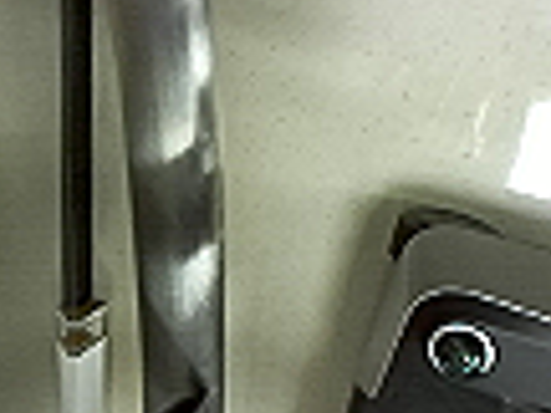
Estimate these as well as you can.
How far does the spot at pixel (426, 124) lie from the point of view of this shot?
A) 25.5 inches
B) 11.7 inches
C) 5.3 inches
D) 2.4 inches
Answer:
A)
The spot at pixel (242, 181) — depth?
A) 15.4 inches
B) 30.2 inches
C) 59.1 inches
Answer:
B)
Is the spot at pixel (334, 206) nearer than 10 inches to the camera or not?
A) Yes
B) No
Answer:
B)
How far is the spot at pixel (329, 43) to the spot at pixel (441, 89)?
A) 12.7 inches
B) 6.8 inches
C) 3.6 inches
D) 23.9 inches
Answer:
B)
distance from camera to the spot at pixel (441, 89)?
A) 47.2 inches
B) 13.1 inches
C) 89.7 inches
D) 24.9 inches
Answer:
D)
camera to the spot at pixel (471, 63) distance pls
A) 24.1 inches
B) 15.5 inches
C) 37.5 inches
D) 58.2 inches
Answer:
A)
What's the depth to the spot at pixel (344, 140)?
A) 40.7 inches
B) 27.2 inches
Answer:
B)
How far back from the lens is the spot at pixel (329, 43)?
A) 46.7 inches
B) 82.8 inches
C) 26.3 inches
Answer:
C)
